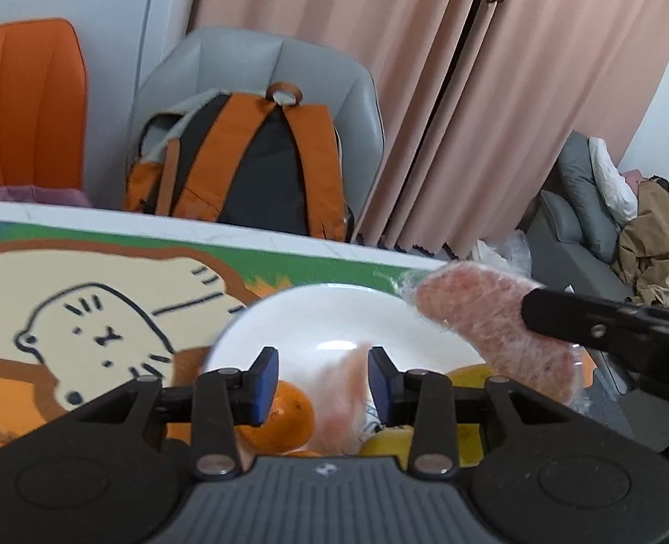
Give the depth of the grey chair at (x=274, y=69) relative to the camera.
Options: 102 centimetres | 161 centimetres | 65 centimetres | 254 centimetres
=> 65 centimetres
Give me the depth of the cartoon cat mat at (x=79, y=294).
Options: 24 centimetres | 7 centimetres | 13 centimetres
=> 24 centimetres
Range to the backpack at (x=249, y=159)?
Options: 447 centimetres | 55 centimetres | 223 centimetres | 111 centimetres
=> 55 centimetres
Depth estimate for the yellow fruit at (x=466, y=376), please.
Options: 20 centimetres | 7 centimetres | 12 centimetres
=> 20 centimetres
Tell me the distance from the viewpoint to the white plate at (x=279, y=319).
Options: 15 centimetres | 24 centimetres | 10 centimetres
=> 24 centimetres
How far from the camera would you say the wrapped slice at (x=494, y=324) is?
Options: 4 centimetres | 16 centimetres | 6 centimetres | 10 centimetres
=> 16 centimetres
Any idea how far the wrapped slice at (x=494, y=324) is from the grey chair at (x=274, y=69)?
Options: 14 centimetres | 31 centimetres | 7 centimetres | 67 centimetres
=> 67 centimetres
